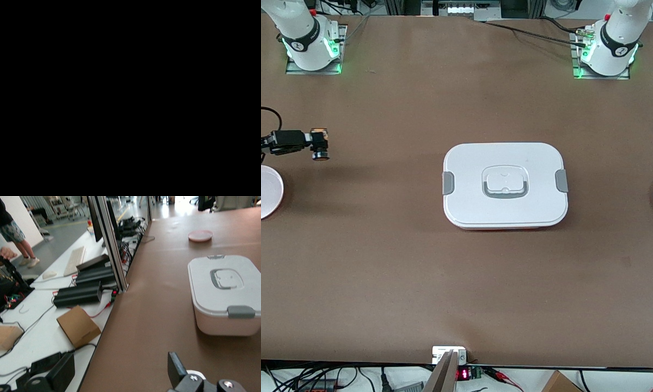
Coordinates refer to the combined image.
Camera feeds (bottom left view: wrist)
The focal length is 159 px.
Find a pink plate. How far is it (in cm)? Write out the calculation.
Pixel: (200, 236)
Edge pixels: (188, 236), (212, 236)
Apparent size = 212 - 188 = 24 px
True size: about 16.8 cm
Depth = focal length * true size / apparent size = 159 * 16.8 / 24 = 111.3 cm
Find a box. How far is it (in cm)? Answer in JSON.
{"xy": [223, 298], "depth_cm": 49.0}
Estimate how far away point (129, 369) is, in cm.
52.8
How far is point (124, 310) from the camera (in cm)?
74.8
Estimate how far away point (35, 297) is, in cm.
98.1
